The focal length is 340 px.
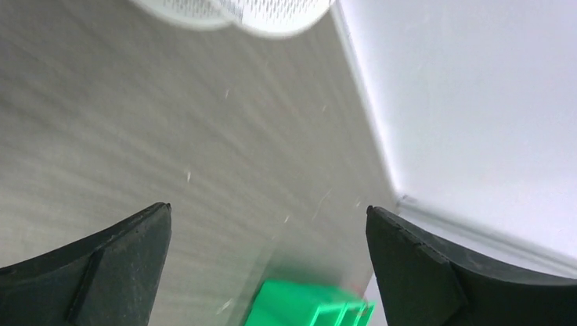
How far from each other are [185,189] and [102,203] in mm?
66

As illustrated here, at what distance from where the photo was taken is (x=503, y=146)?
52.3cm

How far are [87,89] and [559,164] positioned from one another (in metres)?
0.601

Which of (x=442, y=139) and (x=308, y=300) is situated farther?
(x=442, y=139)

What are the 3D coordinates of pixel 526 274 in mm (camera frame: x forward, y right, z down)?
(71, 49, 23)

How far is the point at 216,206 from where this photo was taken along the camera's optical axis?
0.985 ft

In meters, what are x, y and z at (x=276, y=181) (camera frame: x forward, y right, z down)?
(0.374, -0.013, 0.021)

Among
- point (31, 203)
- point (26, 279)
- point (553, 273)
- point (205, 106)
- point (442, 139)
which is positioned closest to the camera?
point (26, 279)

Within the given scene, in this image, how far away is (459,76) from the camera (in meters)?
0.424

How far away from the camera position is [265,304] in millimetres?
402

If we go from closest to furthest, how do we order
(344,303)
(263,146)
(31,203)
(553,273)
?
1. (31,203)
2. (263,146)
3. (344,303)
4. (553,273)

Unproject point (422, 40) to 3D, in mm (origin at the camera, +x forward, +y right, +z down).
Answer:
(396, 153, -141)

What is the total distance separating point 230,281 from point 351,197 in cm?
30.4

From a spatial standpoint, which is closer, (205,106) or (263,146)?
(205,106)

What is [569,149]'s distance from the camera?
0.465 metres

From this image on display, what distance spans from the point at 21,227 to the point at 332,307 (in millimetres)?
351

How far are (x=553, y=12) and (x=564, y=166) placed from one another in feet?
0.969

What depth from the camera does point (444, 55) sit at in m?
0.405

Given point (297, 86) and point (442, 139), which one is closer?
point (297, 86)

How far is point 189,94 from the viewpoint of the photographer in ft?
0.788

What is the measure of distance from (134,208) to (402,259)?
0.186m

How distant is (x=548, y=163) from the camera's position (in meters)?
0.516

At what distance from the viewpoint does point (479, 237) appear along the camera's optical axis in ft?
3.009
